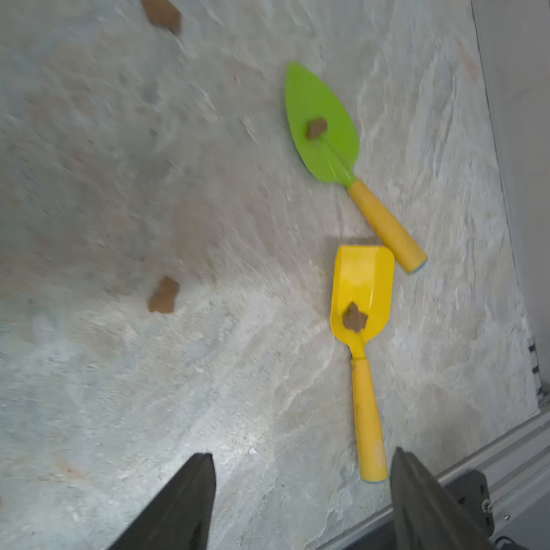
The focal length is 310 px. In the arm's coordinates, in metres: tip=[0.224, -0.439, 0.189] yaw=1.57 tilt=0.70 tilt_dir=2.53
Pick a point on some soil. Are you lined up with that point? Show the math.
Soil: pixel (354, 318)
Spot straight below the gripper: (214, 374)
Gap right in the picture ≈ 0.122 m
Gap up in the picture ≈ 0.041 m
Picture right, in the arm's axes = (cos(yaw), sin(yaw)) = (cos(1.57), sin(1.57)) = (0.001, 1.000)
Picture up, in the arm's axes = (-sin(yaw), cos(yaw)) = (-1.000, 0.001)
Move = gap right · picture right + gap up · picture up = 0.122 · (0.001, 1.000) + 0.041 · (-1.000, 0.001) = (-0.041, 0.122) m
New position = tip + move = (0.224, -0.439) + (-0.041, 0.122) = (0.183, -0.317) m
Length of the move = √((-0.041)² + 0.122²) = 0.129 m
Lined up (within 0.02 m)? 0.129 ≥ 0.02, so no
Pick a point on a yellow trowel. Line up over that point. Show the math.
Yellow trowel: pixel (360, 367)
Spot straight below the gripper: (214, 374)
Gap right in the picture ≈ 0.130 m
Gap up in the picture ≈ -0.001 m
Picture right, in the arm's axes = (cos(yaw), sin(yaw)) = (cos(1.57), sin(1.57)) = (0.001, 1.000)
Picture up, in the arm's axes = (-sin(yaw), cos(yaw)) = (-1.000, 0.001)
Move = gap right · picture right + gap up · picture up = 0.130 · (0.001, 1.000) + (-0.001) · (-1.000, 0.001) = (0.001, 0.130) m
New position = tip + move = (0.224, -0.439) + (0.001, 0.130) = (0.225, -0.309) m
Length of the move = √(0.001² + 0.130²) = 0.130 m
Already lined up (within 0.02 m)? 0.130 ≥ 0.02, so no
